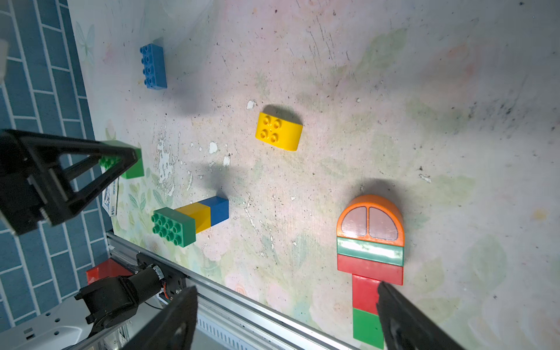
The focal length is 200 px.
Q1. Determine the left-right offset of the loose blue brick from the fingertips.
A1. left 22.9 centimeters

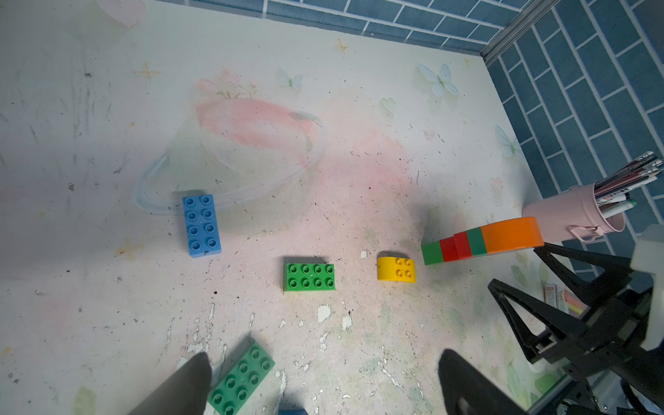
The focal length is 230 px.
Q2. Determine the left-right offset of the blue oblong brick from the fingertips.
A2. left 13.8 centimeters

